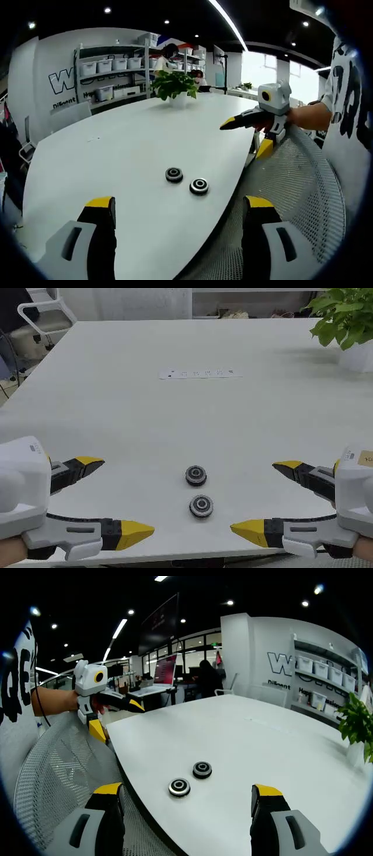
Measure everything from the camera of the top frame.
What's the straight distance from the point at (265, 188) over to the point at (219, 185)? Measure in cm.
11.6
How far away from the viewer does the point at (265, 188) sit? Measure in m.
0.205
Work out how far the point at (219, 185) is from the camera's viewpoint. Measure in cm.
28.5
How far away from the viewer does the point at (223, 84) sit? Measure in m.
1.942
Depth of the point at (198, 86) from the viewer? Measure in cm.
194.1
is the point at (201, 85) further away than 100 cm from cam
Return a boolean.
True
